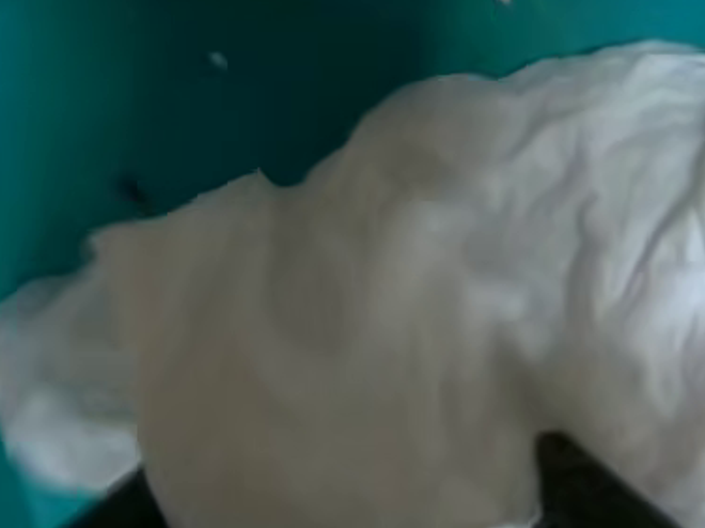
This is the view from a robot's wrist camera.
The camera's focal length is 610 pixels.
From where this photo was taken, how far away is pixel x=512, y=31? 0.075 meters
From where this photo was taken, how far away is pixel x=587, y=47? 0.074 meters
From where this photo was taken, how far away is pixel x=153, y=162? 0.088 meters
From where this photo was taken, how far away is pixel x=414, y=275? 0.076 meters
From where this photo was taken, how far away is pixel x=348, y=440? 0.075 meters
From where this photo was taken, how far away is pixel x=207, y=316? 0.078 meters
